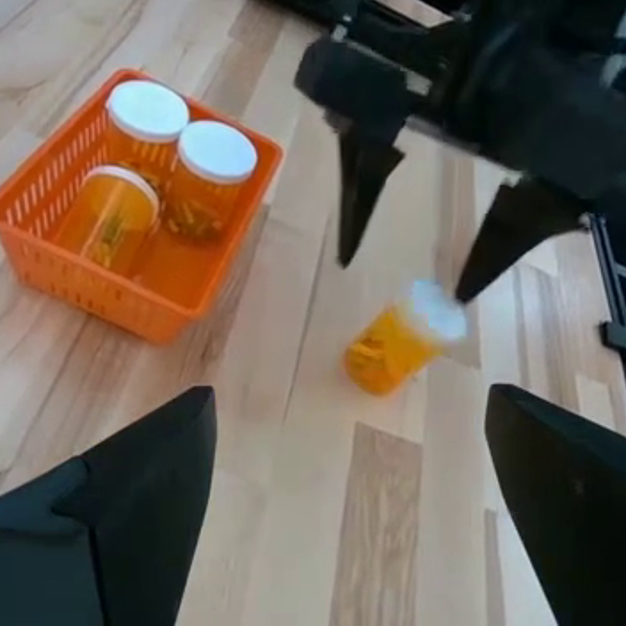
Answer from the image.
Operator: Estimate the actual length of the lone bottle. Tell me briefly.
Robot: The longest visible dimension of the lone bottle is 0.078 meters.
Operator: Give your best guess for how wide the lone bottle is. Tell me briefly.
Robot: Edge to edge, the lone bottle spans 0.039 meters.
